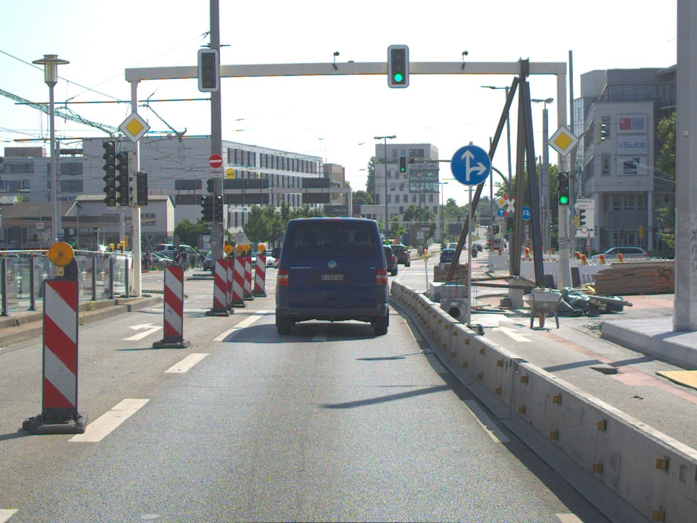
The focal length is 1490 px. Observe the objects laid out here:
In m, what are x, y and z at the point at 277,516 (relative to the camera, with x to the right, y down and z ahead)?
(-0.39, 1.38, 8.17)

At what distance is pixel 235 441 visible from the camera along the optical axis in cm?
1123

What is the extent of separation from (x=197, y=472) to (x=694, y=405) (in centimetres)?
596

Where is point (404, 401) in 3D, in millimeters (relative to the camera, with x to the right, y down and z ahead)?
(529, 1321, 14222)

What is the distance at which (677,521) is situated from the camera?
7.07 meters

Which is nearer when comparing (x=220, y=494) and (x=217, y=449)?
(x=220, y=494)

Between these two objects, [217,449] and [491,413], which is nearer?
[217,449]

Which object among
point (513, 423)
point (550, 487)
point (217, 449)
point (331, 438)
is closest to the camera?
point (550, 487)

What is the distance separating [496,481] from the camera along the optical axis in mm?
9513

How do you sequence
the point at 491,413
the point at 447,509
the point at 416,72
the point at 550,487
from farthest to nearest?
1. the point at 416,72
2. the point at 491,413
3. the point at 550,487
4. the point at 447,509

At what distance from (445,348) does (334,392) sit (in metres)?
6.10

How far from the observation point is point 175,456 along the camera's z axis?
415 inches

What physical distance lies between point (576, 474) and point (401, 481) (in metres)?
1.16

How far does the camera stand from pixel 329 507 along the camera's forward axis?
8.48m

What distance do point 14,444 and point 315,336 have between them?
514 inches

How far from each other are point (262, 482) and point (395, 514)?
1.32 metres

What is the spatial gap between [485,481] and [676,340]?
11904 millimetres

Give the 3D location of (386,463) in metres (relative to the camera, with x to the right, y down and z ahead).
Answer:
(0.26, 1.37, 10.19)

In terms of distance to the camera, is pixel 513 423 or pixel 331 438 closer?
pixel 331 438

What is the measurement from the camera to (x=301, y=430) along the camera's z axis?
12.0 m

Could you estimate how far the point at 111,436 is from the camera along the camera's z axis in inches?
453

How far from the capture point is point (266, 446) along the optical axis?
1102 cm

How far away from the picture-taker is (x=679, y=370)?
18.8 meters
